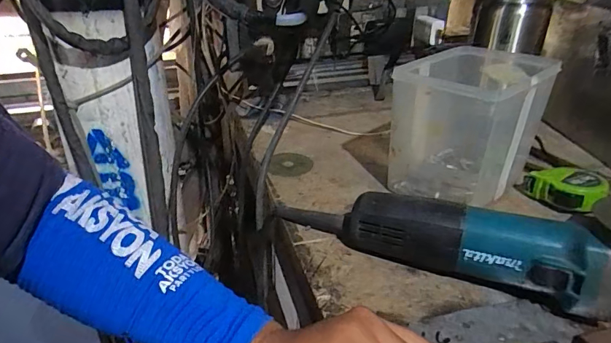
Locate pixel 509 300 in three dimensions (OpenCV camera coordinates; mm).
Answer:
(177, 113, 377)

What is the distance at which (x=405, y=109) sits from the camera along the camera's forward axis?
47.8 centimetres

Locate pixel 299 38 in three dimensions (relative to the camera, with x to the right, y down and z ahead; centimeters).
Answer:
(-1.2, -23.6, 73.4)

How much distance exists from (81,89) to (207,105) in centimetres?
33.1

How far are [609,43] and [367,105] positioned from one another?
1.211ft

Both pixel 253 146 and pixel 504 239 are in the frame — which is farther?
pixel 253 146

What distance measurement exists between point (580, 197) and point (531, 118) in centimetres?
10.9

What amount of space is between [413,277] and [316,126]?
371 millimetres

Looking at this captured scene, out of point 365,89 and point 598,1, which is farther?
point 365,89

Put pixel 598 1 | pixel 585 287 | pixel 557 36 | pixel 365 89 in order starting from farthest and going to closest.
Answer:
1. pixel 365 89
2. pixel 557 36
3. pixel 598 1
4. pixel 585 287

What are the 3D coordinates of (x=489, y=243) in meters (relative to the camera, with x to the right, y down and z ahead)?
(0.157, 0.062, 0.368)

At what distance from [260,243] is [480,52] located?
2.010ft

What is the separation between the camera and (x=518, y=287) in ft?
1.234

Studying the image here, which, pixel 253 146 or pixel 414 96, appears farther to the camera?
pixel 253 146

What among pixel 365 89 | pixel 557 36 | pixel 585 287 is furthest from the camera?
pixel 365 89

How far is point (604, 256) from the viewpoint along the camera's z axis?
32.8cm

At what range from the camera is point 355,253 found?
43.3cm

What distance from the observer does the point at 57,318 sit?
888mm

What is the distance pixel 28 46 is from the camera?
2.209 feet

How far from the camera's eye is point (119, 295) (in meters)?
0.300

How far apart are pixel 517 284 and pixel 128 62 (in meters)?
0.657

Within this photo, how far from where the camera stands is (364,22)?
0.784m

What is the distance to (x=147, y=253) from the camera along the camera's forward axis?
0.322m
